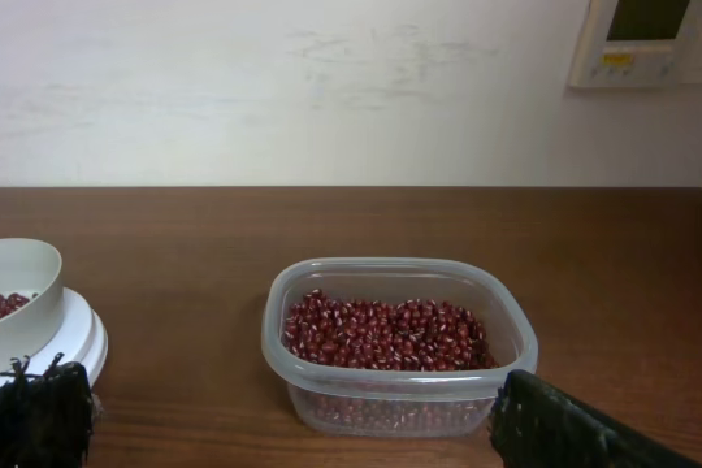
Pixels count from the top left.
how much left or right till im lined up with the white bowl at (7, 265)
Measure in millimetres.
Answer: left: 232 mm
Could you estimate how far the white bowl at (7, 265) is from the camera (millimetres)?
Answer: 329 mm
